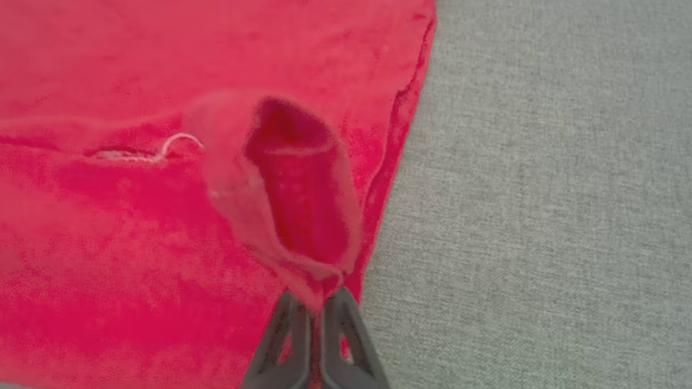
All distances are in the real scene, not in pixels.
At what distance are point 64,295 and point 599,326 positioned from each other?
0.166 m

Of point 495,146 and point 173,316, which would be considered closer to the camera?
point 173,316

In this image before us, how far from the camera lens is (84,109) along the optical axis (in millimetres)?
193

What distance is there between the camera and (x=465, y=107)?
209 mm

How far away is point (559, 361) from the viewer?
0.503ft

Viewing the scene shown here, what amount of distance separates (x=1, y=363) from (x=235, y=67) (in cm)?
14.1

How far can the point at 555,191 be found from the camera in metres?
0.187

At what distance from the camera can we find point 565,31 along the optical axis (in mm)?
241

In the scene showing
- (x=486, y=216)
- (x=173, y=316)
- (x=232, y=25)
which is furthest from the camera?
(x=232, y=25)

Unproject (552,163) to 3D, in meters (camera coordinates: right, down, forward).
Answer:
(0.077, -0.011, 0.194)

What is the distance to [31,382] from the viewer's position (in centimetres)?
14.2

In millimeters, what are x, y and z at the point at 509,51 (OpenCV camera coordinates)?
(72, -63, 230)

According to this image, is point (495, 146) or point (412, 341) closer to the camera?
point (412, 341)

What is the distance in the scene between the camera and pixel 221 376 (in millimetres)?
136

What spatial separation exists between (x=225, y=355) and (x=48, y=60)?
15.8 centimetres

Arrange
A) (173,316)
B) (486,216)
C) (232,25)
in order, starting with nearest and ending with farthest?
(173,316), (486,216), (232,25)

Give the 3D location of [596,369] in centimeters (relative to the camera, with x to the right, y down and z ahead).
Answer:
(7.4, 5.2, 15.2)

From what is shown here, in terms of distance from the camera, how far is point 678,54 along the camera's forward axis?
23.6 centimetres

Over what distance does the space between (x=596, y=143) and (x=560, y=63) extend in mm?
46

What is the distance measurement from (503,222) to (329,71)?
3.68 inches

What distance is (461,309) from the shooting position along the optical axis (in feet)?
0.529

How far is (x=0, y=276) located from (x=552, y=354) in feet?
0.563

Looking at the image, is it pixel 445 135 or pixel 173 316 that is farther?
pixel 445 135
